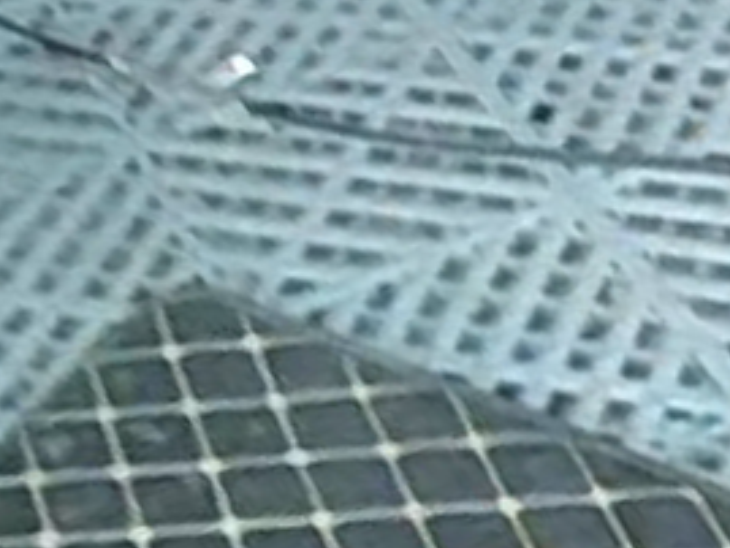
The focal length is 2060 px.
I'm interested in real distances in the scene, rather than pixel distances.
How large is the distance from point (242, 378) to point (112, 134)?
26.7 cm

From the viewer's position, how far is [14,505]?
104.2 centimetres

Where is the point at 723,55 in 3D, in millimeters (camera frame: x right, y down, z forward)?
(219, -133, 1246)

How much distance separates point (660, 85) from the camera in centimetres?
123.3

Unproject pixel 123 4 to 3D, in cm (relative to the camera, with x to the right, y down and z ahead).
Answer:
(-16.4, -18.5, 142.5)

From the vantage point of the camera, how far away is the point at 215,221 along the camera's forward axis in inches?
47.59

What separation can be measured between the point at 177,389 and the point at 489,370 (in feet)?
0.53

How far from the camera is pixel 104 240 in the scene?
121.5 cm

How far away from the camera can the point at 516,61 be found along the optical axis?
1.28 meters

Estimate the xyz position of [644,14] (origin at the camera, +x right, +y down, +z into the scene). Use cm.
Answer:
(17.8, -16.5, 130.0)

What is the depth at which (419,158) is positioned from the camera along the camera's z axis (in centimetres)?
121.7

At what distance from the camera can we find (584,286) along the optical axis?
1.10 meters

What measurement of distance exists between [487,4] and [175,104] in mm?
209

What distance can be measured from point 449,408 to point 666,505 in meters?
0.13

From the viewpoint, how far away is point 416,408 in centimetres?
104.3

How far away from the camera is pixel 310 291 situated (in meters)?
1.14

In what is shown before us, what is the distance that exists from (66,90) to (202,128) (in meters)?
0.11

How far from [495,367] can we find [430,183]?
0.17 m
